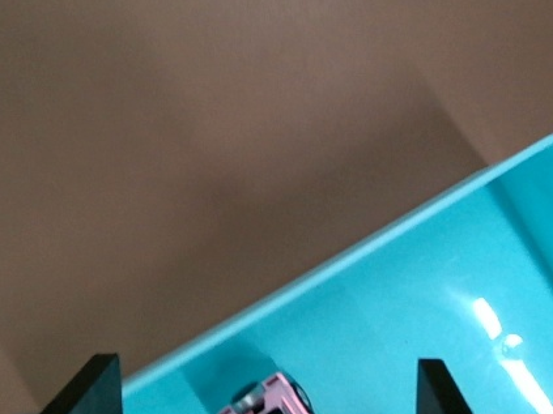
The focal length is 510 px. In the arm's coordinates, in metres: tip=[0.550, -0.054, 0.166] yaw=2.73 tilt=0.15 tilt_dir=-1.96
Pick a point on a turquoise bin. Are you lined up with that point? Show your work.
Turquoise bin: at (526, 280)
Going straight down, the gripper lands at: (288, 284)
Error right in the picture ≈ 0.157 m
Error up in the picture ≈ 0.001 m
Picture right, in the arm's axes = (cos(yaw), sin(yaw)) = (cos(2.73), sin(2.73)) = (-0.916, 0.400)
Picture up, in the arm's axes = (-sin(yaw), cos(yaw)) = (-0.400, -0.916)
Move = error right * picture right + error up * picture up = 0.157 * (-0.916, 0.400) + 0.001 * (-0.400, -0.916) = (-0.144, 0.062) m
Goal = tip + move = (0.550, -0.054) + (-0.144, 0.062) = (0.406, 0.008) m
Length of the move = sqrt((-0.144)^2 + 0.062^2) = 0.157 m
Lined up (within 0.02 m)? 0.157 >= 0.02, so no
